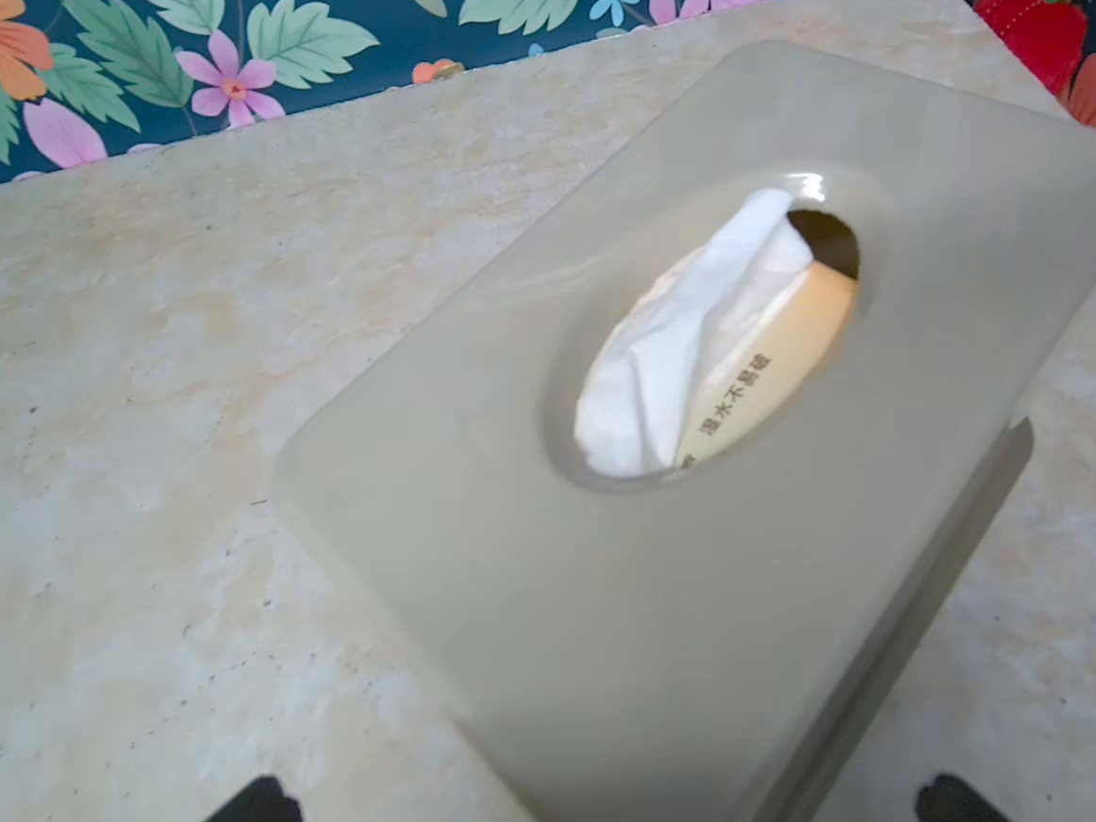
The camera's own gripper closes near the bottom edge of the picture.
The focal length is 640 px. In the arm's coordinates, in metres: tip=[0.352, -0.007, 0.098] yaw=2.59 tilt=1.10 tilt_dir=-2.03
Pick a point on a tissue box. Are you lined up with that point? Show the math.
Tissue box: pixel (683, 581)
Where the gripper would land if it went straight down: (574, 818)
Offset right in the image ≈ 0.019 m
Offset up in the image ≈ 0.034 m
Image right, in the arm's axes = (cos(yaw), sin(yaw)) = (cos(2.59), sin(2.59)) = (-0.852, 0.524)
Image up, in the arm's axes = (-sin(yaw), cos(yaw)) = (-0.524, -0.852)
Move = offset right * image right + offset up * image up = 0.019 * (-0.852, 0.524) + 0.034 * (-0.524, -0.852) = (-0.034, -0.019) m
Goal = tip + move = (0.352, -0.007) + (-0.034, -0.019) = (0.318, -0.026) m
Distance to move = sqrt((-0.034)^2 + (-0.019)^2) = 0.039 m
Lined up (within 0.02 m)? 0.039 >= 0.02, so no
